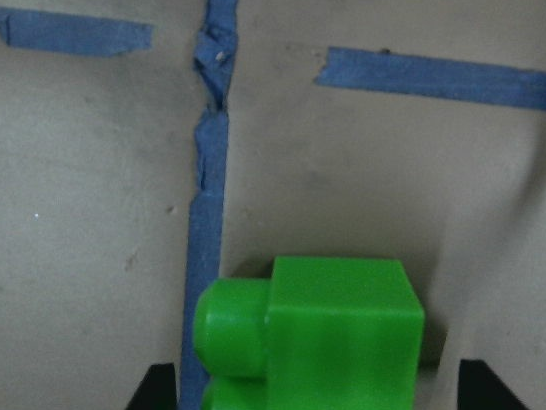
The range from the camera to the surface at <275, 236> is 14.0cm.
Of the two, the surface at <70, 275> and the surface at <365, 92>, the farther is the surface at <70, 275>.
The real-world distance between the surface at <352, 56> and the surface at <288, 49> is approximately 1.7cm.
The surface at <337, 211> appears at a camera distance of 13.6cm.
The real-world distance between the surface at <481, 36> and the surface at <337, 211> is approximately 6.0cm.
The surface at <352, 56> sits 12.2cm from the camera.
